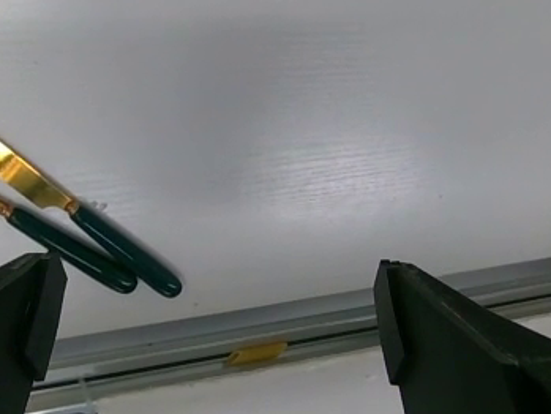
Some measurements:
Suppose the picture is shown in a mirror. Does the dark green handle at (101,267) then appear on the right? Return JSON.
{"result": "yes"}
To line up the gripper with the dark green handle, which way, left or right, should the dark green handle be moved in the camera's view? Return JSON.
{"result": "right"}
